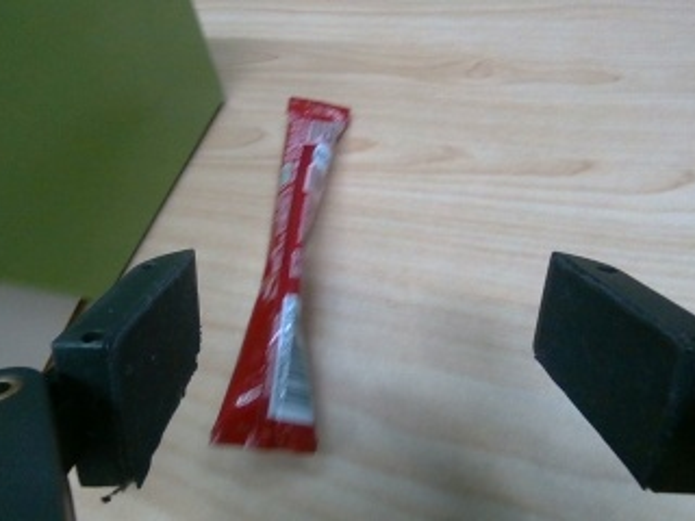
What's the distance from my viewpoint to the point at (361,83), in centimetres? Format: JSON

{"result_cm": 22.8}

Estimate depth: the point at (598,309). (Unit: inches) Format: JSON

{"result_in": 3.2}

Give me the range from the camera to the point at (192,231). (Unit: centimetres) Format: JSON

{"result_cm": 18.2}

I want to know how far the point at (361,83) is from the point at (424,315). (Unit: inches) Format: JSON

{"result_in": 5.1}

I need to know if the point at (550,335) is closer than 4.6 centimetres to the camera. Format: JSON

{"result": false}

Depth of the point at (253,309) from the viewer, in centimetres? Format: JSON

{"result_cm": 14.3}

